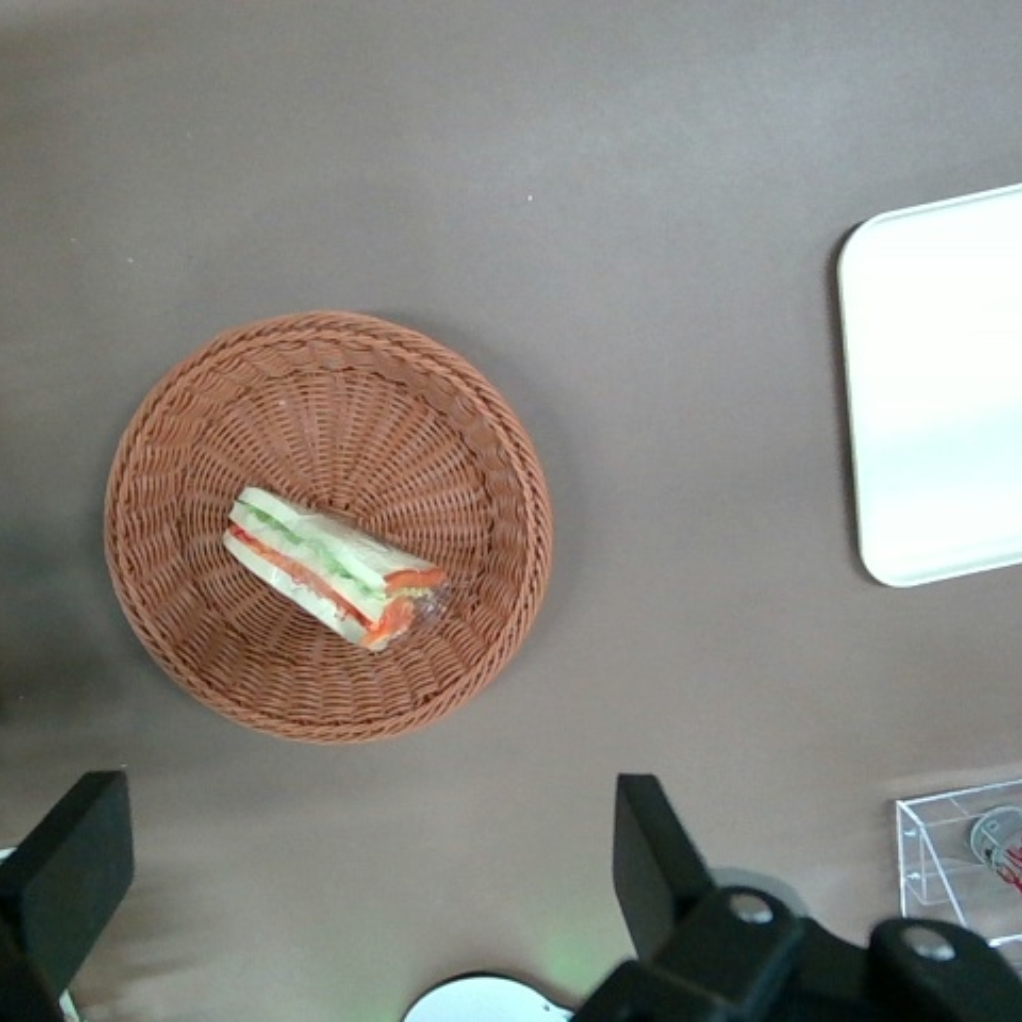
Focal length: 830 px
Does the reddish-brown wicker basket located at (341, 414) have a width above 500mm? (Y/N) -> N.
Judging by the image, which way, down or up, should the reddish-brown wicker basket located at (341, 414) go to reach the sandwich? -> down
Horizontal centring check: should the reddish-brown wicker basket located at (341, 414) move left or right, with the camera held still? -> right
